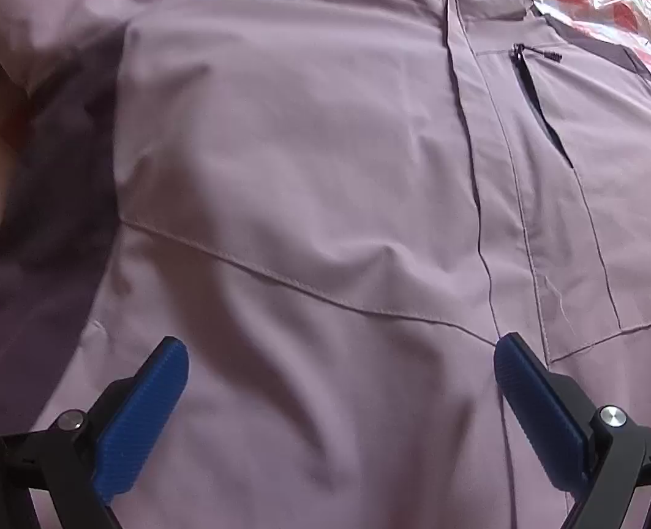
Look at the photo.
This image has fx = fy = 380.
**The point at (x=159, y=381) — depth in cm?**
9.1

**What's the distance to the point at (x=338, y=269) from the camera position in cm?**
13.2

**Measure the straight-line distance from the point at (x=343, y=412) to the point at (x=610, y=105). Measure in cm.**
26.7

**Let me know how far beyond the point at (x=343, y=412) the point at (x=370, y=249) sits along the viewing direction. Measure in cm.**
2.3

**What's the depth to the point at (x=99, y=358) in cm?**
12.2

